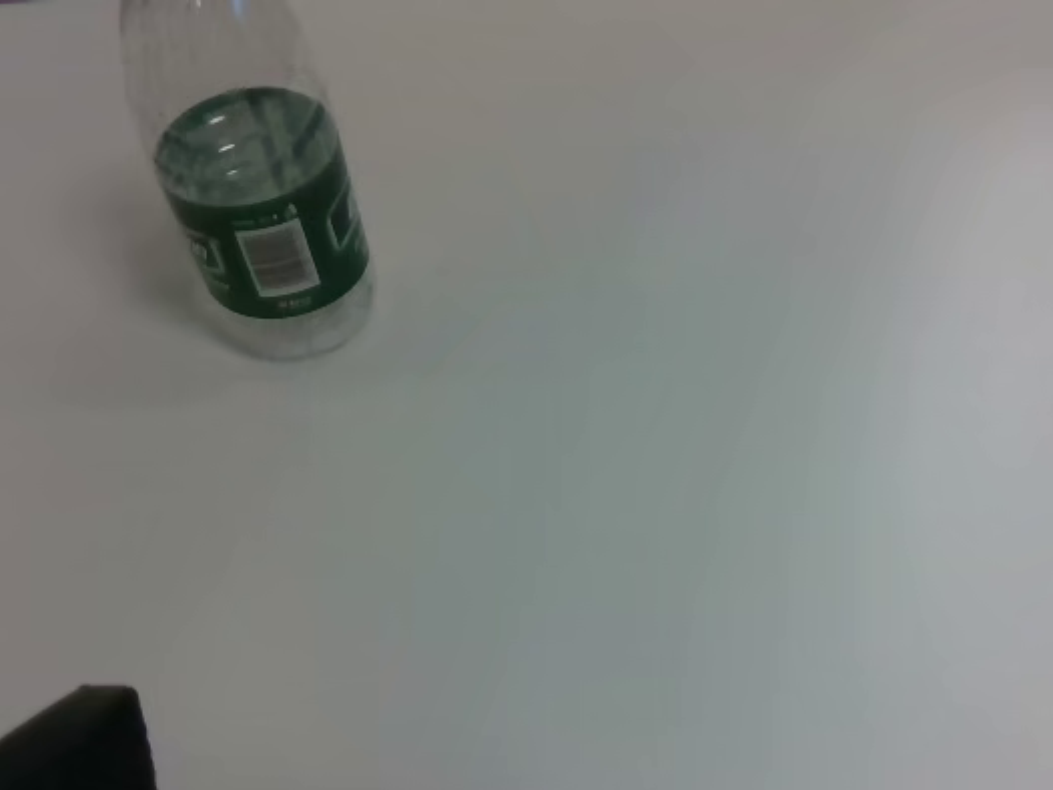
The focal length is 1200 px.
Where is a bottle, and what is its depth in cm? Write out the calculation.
Position in the image: (227, 101)
Opposite edges: (166, 195), (337, 138)
Size in pixels = sqrt((337 - 166)^2 + (195 - 138)^2) = 180 px
Physical size ≈ 5.7 cm
Depth = focal length * physical size / size in pixels = 1200 * 5.7 / 180 = 38.0 cm
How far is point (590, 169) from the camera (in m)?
0.505
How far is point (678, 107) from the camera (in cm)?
52.9
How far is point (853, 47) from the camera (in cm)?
55.3
